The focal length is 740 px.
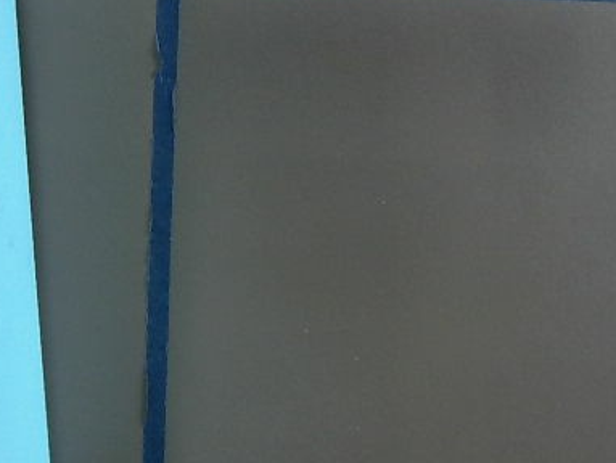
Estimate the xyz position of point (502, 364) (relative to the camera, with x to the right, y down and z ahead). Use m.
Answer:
(0.091, 0.062, 0.349)

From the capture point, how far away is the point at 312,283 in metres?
0.346

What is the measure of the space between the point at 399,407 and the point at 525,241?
9.7 centimetres

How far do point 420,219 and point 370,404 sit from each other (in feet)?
0.294

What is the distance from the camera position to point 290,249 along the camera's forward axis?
1.128 feet

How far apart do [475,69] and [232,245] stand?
0.450ft

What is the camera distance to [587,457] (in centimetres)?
35.4

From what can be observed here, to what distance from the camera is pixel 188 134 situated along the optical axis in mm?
338

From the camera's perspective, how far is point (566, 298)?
13.60 inches

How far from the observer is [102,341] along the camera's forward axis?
0.349 meters

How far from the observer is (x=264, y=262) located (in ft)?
1.130

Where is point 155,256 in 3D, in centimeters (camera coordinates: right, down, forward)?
(-7.0, 1.1, 34.4)

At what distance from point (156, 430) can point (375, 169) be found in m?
0.157

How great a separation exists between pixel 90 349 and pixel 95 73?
0.126m

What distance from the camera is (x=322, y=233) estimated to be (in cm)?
34.3

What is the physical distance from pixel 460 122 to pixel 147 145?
0.470ft

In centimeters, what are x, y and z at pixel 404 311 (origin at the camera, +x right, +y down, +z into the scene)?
(4.5, 3.7, 34.7)

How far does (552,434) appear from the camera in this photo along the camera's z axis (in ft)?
1.156
